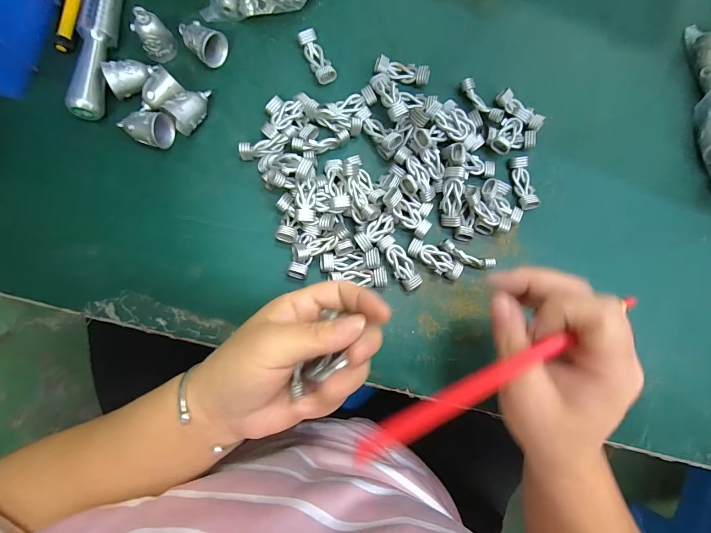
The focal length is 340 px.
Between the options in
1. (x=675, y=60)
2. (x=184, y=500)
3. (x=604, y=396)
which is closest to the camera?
(x=604, y=396)

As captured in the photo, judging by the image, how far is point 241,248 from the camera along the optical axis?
268 millimetres

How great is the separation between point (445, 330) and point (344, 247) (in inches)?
4.14

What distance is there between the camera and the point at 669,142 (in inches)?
12.56

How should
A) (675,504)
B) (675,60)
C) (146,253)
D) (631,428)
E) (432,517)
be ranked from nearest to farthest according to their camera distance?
(432,517), (146,253), (631,428), (675,60), (675,504)

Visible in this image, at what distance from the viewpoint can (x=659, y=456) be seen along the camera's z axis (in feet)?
0.926

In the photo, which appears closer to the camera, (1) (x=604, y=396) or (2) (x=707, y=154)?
(1) (x=604, y=396)

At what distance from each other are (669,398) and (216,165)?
42.0cm

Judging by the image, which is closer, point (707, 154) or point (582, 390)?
point (582, 390)

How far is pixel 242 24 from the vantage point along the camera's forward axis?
0.918 ft

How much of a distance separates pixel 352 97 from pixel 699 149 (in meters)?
0.321

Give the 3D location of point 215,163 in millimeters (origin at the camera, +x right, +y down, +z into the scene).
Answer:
(-111, -81, 272)

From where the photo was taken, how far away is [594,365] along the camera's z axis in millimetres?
170

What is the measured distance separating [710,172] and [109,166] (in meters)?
0.508

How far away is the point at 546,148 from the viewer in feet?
0.990

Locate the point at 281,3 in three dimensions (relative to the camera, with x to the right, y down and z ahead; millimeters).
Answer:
(-57, -204, 268)

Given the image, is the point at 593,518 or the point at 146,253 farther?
the point at 146,253

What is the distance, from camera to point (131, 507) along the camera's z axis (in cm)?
19.3

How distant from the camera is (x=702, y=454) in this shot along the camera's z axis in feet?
0.934

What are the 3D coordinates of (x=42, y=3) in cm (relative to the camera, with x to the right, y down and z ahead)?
(-22.6, -19.0, 24.9)

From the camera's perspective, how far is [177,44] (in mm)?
272

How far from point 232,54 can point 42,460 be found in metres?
0.314

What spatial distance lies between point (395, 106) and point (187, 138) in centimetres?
16.4
